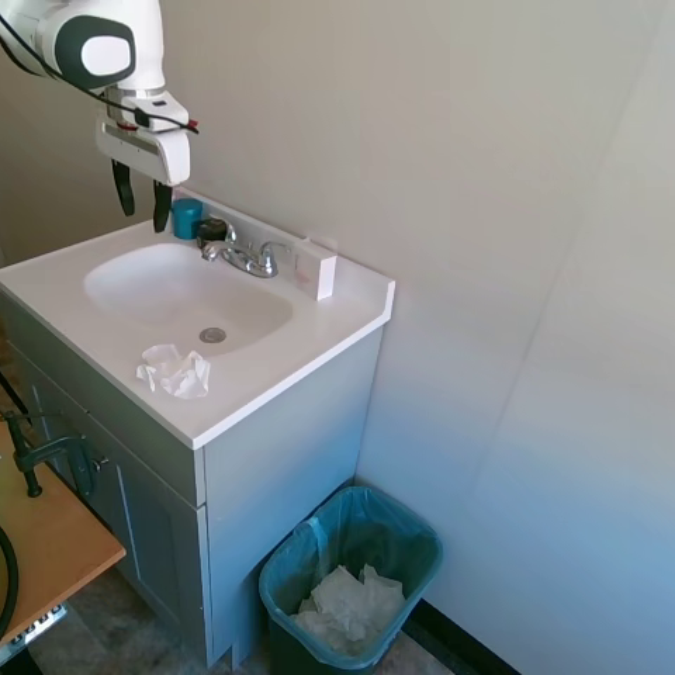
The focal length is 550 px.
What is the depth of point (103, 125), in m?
0.87
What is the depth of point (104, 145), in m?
0.89
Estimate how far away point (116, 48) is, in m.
0.70
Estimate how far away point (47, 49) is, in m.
0.68
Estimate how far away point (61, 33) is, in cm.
66.0
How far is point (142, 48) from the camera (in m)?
0.74
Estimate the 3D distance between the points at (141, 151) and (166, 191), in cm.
7.0
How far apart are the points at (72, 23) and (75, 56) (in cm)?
3.6
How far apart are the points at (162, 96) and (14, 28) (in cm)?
20.0
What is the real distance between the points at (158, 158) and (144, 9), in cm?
18.8
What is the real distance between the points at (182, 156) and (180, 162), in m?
0.008
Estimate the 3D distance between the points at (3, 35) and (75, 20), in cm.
12.9
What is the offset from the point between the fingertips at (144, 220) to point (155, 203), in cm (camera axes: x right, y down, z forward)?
3.2, -1.4, -6.0
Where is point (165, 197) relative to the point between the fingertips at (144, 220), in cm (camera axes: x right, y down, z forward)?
4.8, -2.2, -6.3
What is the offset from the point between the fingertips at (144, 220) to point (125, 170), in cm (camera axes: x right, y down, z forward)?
-2.5, -7.6, -2.3
